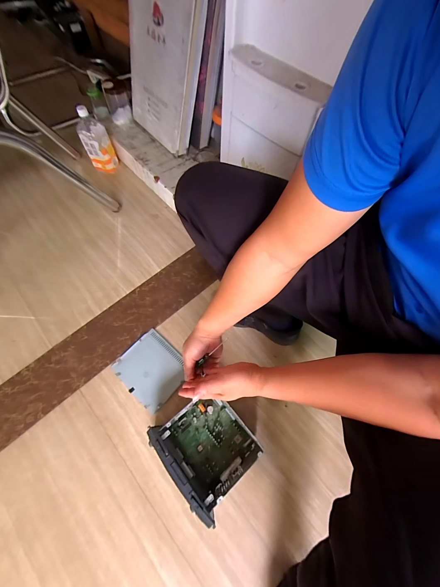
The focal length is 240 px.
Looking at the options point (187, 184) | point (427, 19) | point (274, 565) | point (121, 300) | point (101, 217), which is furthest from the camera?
point (101, 217)

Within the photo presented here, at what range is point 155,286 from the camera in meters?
0.773

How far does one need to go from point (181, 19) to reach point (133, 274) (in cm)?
68.4

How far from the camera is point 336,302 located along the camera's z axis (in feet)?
1.371

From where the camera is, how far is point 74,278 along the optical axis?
786 millimetres

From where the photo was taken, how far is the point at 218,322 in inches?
18.44

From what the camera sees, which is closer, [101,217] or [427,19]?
[427,19]

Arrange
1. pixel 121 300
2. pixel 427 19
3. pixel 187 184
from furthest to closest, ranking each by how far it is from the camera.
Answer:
pixel 121 300, pixel 187 184, pixel 427 19

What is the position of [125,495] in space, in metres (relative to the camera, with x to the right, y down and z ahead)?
(-0.222, 0.473, 0.560)

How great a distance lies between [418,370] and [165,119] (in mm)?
955

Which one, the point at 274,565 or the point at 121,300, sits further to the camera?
the point at 121,300

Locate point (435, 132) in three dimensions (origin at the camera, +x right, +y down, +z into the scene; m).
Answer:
(0.142, -0.106, 0.158)

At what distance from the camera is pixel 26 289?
2.472 feet

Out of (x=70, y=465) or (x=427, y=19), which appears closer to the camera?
(x=427, y=19)

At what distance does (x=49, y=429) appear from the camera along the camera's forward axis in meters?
0.606

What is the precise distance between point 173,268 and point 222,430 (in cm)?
49.5

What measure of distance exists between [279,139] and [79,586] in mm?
1026

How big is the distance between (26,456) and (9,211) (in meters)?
0.834

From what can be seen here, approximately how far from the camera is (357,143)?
7.42 inches

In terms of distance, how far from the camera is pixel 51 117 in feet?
3.857

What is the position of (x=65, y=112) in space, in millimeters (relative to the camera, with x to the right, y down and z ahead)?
(-762, -891, 1179)

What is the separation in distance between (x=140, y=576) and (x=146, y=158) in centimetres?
115.7

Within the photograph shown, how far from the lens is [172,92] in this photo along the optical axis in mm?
750
